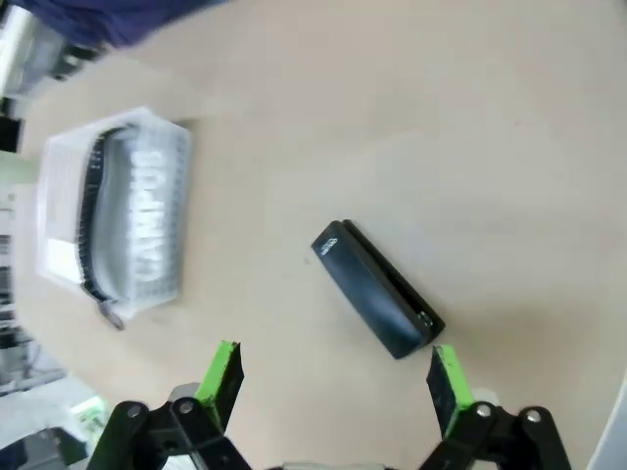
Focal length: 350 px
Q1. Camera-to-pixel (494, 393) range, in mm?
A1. approx. 243 mm

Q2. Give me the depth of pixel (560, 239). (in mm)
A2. approx. 221 mm

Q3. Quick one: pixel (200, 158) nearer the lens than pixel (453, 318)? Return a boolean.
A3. false

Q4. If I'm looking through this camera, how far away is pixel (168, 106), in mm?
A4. approx. 400 mm

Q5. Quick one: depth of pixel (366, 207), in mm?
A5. approx. 290 mm

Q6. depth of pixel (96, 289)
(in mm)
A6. approx. 325 mm

